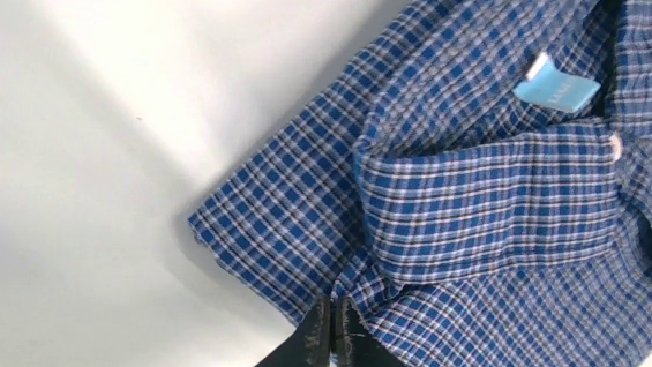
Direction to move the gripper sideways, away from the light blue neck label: left.
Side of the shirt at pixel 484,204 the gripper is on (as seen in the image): left
